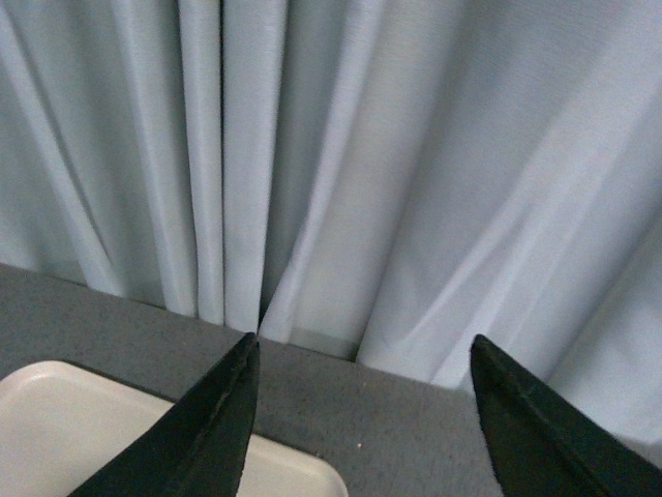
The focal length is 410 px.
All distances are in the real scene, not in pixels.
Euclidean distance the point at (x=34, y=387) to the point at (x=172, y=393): 0.121 metres
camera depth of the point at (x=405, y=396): 0.406 metres
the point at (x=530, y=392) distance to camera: 0.077 metres
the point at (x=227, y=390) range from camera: 0.076 metres
